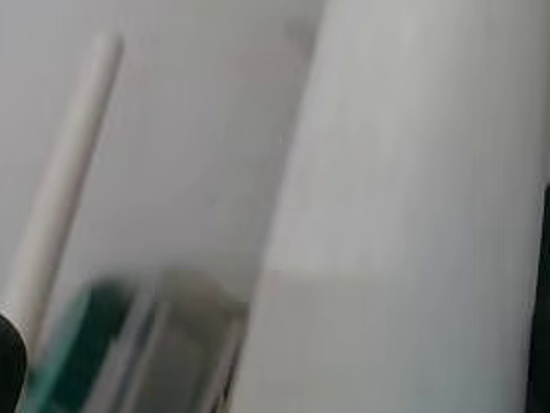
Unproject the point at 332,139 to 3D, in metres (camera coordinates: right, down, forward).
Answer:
(0.007, -0.008, 0.105)

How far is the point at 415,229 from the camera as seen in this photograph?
9.4 centimetres

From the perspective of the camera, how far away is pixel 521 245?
0.327ft

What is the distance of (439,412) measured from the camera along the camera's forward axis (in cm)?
8.6

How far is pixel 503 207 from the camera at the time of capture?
99mm

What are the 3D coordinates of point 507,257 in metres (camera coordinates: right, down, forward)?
(0.027, 0.006, 0.097)

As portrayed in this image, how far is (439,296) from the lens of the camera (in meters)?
0.090

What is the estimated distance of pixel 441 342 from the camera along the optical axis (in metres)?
0.089

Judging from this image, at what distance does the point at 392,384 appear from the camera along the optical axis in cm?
8.7

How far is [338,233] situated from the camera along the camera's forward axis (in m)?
0.097

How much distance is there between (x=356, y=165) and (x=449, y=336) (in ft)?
0.079

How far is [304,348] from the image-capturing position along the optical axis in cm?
9.2

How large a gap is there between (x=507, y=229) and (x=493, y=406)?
0.022 metres

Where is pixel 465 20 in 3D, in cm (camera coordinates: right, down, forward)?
(2.4, -2.4, 10.7)
